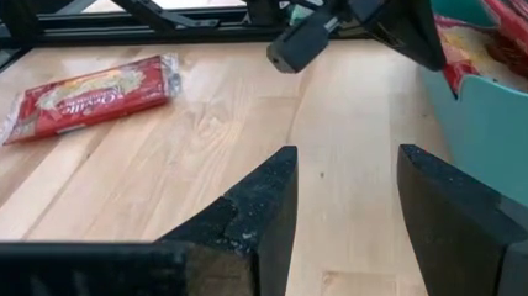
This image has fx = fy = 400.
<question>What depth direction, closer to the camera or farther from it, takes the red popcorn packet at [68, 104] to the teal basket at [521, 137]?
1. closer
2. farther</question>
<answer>1</answer>
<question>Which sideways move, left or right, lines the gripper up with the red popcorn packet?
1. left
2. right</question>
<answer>1</answer>
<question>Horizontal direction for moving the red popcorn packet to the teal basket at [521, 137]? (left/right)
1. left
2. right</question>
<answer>2</answer>
